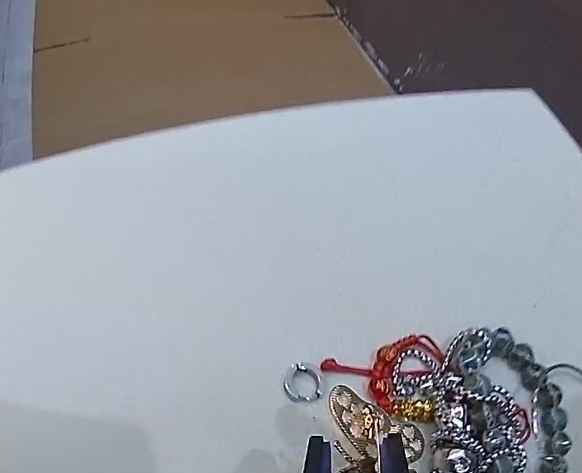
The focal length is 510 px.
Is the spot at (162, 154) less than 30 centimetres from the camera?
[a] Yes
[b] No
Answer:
a
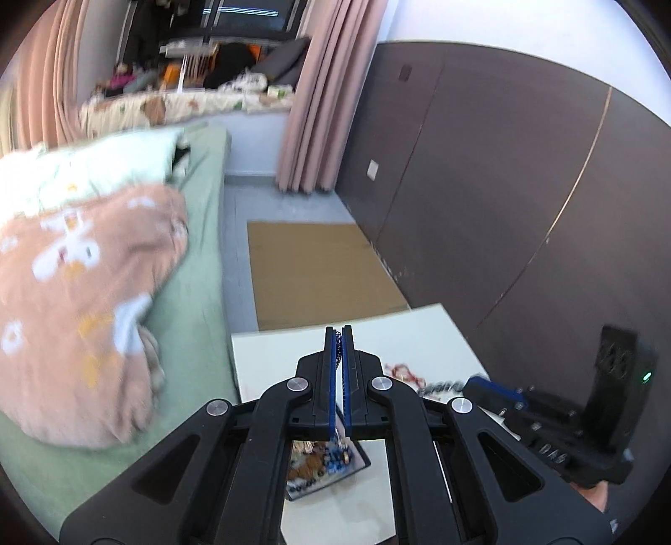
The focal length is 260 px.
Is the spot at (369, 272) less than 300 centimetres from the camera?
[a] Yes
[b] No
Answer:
a
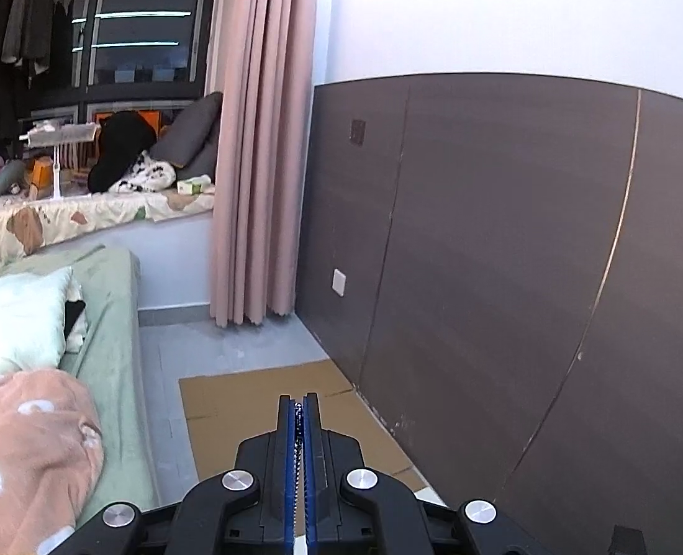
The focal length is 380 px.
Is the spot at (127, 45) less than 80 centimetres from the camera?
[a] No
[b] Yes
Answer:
a
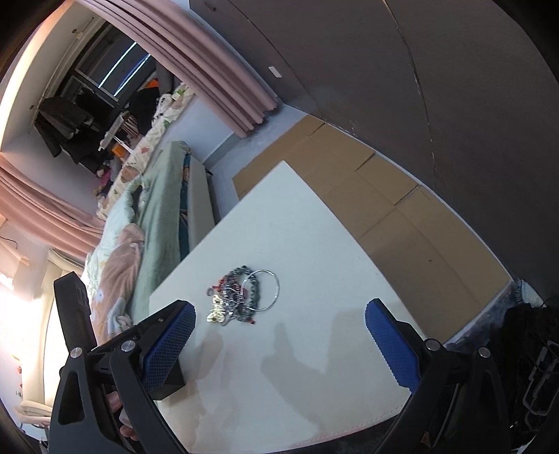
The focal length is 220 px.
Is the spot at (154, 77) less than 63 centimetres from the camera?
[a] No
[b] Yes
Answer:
a
